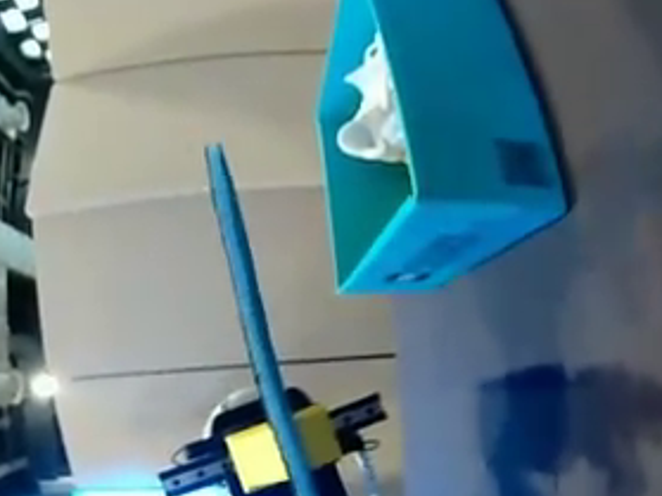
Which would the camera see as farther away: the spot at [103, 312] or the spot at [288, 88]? Seen from the camera, of the spot at [103, 312] and the spot at [288, 88] the further one is the spot at [288, 88].
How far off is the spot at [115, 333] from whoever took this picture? Looking through the camera, the spot at [115, 333] is about 1.79 metres away.
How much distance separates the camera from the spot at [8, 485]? In camera coordinates, the spot at [8, 485] has a depth of 4.50 metres.
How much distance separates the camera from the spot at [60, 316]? Looking through the camera, the spot at [60, 316] is about 1.75 metres away.
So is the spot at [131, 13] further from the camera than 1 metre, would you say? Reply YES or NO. YES
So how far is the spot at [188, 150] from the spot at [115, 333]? In the real scene, the spot at [188, 150] and the spot at [115, 333] are separated by 0.78 metres, point to point.
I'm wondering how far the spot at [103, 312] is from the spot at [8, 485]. Going straight from the spot at [8, 485] to the spot at [103, 312] covers 4.69 metres.
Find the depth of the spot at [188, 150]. The range from the camera to the spot at [188, 150] is 1.90 metres.
